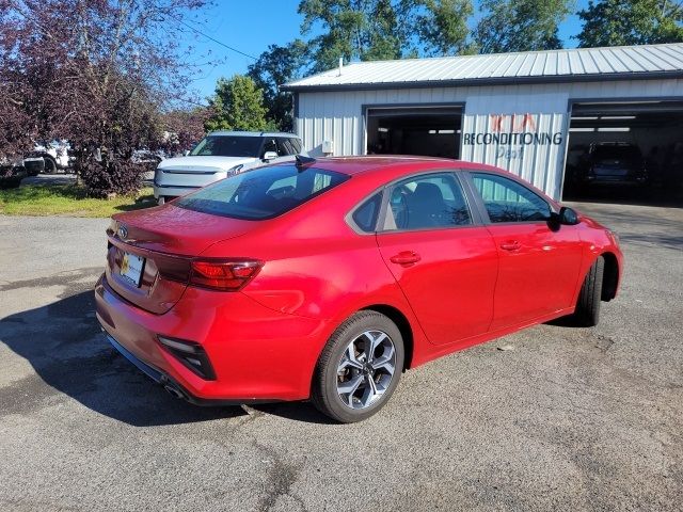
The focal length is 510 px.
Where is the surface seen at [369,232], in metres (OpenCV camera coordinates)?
(0.17, -0.15, 3.14)

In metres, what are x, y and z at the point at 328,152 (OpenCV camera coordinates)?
(-0.42, -3.26, 16.05)

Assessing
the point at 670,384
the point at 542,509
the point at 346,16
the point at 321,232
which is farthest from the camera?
the point at 346,16

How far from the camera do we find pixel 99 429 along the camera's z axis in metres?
3.04

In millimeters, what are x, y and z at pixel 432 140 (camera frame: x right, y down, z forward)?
(5221, -6626, 29344)

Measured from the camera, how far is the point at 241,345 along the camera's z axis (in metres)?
2.67

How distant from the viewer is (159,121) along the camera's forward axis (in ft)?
45.8

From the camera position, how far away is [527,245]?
3.95 metres

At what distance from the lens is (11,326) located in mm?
4613

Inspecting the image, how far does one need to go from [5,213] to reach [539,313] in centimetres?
1196

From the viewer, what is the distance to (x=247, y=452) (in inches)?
112

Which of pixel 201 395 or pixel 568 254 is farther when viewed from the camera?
pixel 568 254

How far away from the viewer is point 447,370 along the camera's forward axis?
398 centimetres

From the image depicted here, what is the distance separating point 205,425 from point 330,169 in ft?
6.03

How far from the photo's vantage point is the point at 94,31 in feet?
42.1

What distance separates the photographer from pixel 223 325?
8.61 ft

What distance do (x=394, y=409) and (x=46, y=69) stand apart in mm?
12930

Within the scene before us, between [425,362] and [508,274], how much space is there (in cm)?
94

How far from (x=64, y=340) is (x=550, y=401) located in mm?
3843

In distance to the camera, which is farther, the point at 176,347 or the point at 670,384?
the point at 670,384

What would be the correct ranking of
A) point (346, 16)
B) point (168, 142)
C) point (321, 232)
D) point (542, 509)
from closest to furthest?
point (542, 509), point (321, 232), point (168, 142), point (346, 16)

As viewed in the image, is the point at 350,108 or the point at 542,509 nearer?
the point at 542,509

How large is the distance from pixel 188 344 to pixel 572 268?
3.28 meters
